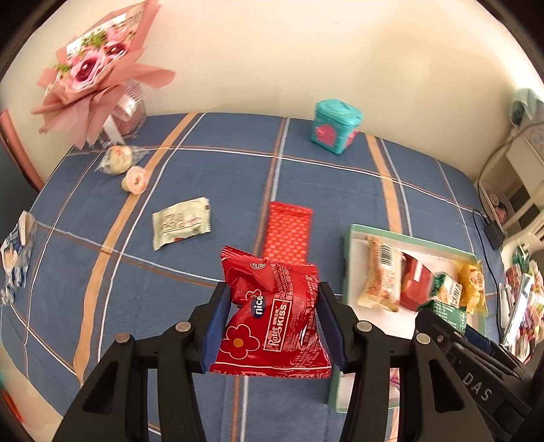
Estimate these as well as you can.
Measured in 3D, the distance from the spot at pixel x=133, y=274 to the blue plaid tablecloth located at x=221, y=163 is 22 cm.
The depth at the blue plaid tablecloth located at x=221, y=163 is 33 cm.
The depth at the spot at pixel x=361, y=85 is 36 cm.
The estimated distance from the spot at pixel x=210, y=77 to the spot at pixel x=138, y=366 is 55 cm.
In this photo, of the spot at pixel x=133, y=274 and the spot at pixel x=210, y=77, the one closer to the camera is the spot at pixel x=133, y=274.
The distance from the camera to the spot at pixel x=138, y=366 comes out to 5 cm.
From the viewpoint of this photo, the spot at pixel x=275, y=174 is 33 cm away.
